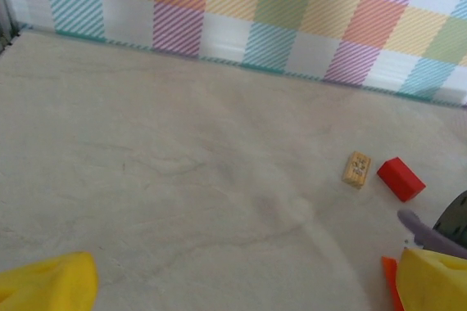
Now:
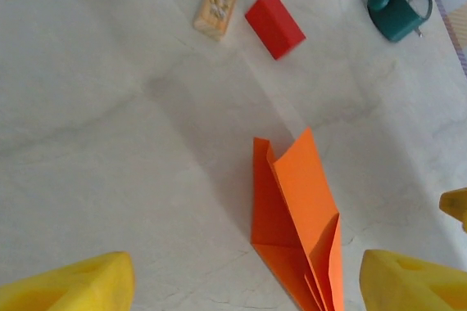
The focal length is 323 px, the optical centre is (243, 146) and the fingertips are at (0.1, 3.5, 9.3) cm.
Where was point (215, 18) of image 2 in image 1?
[356, 174]
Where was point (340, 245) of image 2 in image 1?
out of view
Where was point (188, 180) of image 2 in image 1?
[344, 277]
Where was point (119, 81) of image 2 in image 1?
[299, 211]
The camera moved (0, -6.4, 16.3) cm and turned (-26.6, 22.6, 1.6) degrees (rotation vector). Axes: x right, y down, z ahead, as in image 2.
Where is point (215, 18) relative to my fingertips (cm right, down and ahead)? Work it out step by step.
Match in image 1: (356, 174)
Lens distortion: small
Without the rotation = (356, 174) rotated by (26.6, -22.6, -1.6) degrees = (224, 17)
Shift in x = 224 − 215 = 9 px, too small to triangulate
Depth by eye ≈ 30.3 cm
Right of the camera = (x − centre x) × depth ÷ focal length = (215 − 243) × 30.3 ÷ 323 = -2.6 cm
Down from the camera = (y − centre y) × depth ÷ focal length = (18 − 146) × 30.3 ÷ 323 = -12.0 cm
From the fingertips = (right, down, depth) − fingertips = (-2.6, -12.0, 30.3) − (0.1, 3.5, 9.3) = (-2.7, -15.5, 21.0) cm
Between the fingers? no
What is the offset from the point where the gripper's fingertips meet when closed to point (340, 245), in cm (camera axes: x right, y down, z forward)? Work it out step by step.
Match in image 1: out of view, so can't triangulate
Depth by eye ≈ 30.5 cm
Right of the camera = (x − centre x) × depth ÷ focal length = (340 − 243) × 30.5 ÷ 323 = 9.2 cm
Down from the camera = (y − centre y) × depth ÷ focal length = (245 − 146) × 30.5 ÷ 323 = 9.3 cm
From the fingertips = (right, down, depth) − fingertips = (9.2, 9.3, 30.5) − (0.1, 3.5, 9.3) = (9.1, 5.8, 21.2) cm
Between the fingers? no
